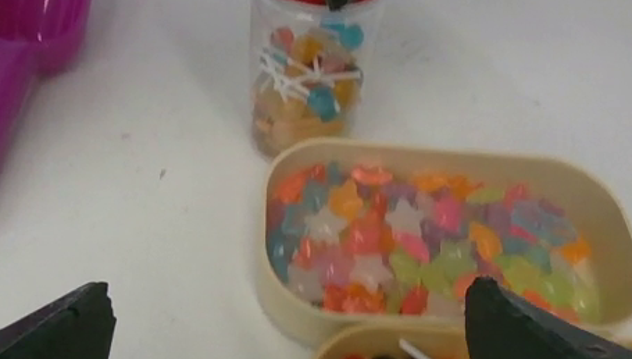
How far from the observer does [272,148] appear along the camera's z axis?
34.3cm

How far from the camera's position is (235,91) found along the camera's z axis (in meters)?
0.386

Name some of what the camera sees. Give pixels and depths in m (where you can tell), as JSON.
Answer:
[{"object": "magenta scoop", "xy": [2, 64], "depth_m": 0.316}, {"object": "clear jar", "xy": [314, 53]}, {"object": "star-sweet tray", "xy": [453, 159], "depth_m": 0.326}]

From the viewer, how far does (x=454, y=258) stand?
0.300 metres

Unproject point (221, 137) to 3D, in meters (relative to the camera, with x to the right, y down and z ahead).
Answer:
(-0.057, -0.025, 0.360)

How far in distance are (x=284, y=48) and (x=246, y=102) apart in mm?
97

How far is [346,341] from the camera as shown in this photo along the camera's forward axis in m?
0.254

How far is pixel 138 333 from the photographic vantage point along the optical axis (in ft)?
0.913

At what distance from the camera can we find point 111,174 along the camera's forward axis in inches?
13.06

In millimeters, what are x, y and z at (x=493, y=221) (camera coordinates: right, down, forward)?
(95, 23, 325)

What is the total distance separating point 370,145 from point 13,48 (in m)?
0.198

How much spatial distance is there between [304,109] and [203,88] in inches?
3.74

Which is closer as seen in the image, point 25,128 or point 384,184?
point 384,184

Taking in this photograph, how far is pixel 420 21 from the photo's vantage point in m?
0.460

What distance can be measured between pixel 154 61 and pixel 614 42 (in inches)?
13.83

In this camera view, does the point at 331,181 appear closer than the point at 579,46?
Yes

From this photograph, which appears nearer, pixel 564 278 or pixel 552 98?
pixel 564 278

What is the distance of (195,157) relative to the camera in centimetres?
34.7
